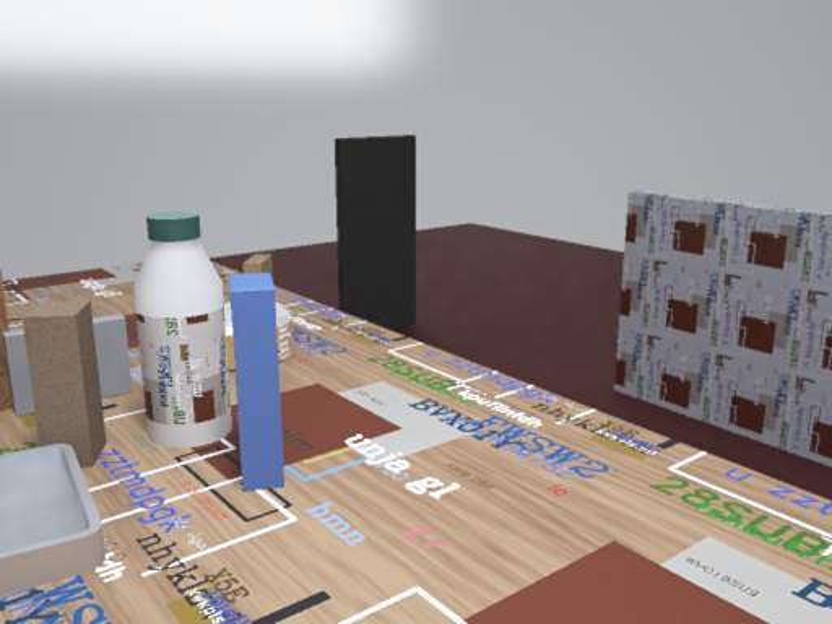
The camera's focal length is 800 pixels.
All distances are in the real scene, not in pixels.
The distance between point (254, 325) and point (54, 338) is 0.118 metres.
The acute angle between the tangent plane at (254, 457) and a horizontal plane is 90°.
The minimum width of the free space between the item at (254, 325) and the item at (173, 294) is 0.036 metres.
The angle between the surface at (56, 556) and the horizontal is 90°.
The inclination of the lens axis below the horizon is 16°.
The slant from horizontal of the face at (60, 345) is 90°.
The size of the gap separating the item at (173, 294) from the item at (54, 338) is 0.024 metres.
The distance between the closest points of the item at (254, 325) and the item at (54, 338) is 0.083 metres.
